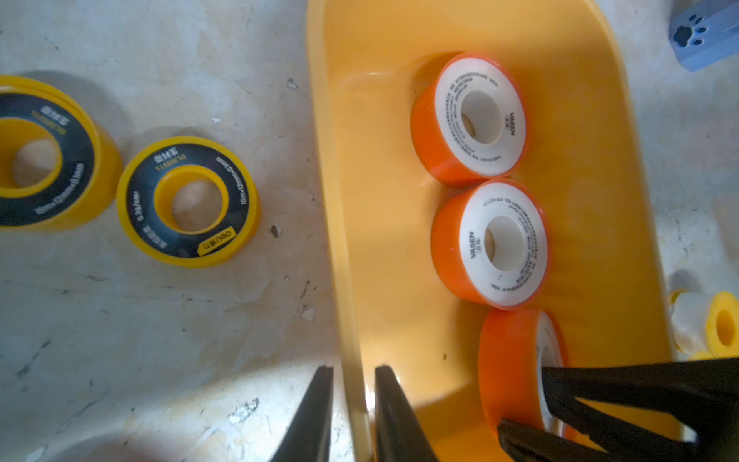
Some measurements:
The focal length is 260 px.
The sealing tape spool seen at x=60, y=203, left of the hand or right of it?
Left
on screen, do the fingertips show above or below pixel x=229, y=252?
Below
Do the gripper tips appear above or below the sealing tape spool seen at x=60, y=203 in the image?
Below
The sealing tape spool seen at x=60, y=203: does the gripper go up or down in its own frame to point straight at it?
Up
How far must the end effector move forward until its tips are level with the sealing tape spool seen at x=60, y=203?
Approximately 34 mm
